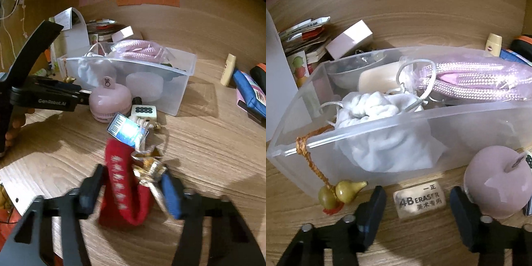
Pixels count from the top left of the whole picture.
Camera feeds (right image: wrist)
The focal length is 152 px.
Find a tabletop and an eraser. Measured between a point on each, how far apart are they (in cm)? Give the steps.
Tabletop: at (418, 251), depth ≈ 9.7 cm
Eraser: at (420, 201), depth ≈ 11.3 cm
Offset across the image ≈ 3.7 cm
Depth offset = 11.3 - 9.7 = 1.6 cm
Straight-line distance = √(offset across the image² + depth offset²) = √(3.7² + 1.6²) = 4.0 cm
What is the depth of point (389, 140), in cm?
8.6
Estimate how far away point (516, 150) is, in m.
0.159
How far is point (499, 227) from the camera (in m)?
0.067
